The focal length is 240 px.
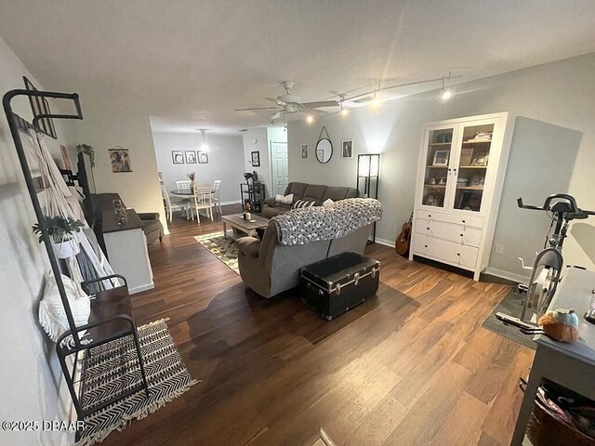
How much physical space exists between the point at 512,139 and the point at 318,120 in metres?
3.35

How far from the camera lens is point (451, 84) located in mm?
3031

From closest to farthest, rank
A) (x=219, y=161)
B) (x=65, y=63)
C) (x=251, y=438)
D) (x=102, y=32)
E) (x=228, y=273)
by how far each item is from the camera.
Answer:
(x=251, y=438) → (x=102, y=32) → (x=65, y=63) → (x=228, y=273) → (x=219, y=161)

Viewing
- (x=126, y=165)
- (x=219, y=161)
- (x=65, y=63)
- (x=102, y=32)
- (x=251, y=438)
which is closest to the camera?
(x=251, y=438)

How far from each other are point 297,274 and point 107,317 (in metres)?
1.62

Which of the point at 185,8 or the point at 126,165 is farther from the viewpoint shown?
the point at 126,165

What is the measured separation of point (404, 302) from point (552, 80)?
8.90 feet

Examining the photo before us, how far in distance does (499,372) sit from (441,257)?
1728 mm

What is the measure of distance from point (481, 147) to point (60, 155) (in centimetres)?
528

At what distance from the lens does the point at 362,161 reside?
4.24m

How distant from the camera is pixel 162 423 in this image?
4.73 ft

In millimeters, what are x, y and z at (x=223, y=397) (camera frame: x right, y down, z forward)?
(-490, 1156, 1588)

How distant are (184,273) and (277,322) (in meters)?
1.80

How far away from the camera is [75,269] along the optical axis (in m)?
1.72

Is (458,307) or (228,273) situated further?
(228,273)

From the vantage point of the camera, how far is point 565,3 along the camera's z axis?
4.75 feet

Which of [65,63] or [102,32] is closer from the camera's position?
[102,32]

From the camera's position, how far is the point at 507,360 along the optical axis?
6.03 feet

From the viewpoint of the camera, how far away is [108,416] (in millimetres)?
1479

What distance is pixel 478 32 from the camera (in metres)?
1.77

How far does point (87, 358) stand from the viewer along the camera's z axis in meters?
1.90

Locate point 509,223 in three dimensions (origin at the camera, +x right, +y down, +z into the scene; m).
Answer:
(2.59, 0.01, 2.94)

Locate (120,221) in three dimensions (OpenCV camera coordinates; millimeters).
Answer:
(-2094, -16, 2830)
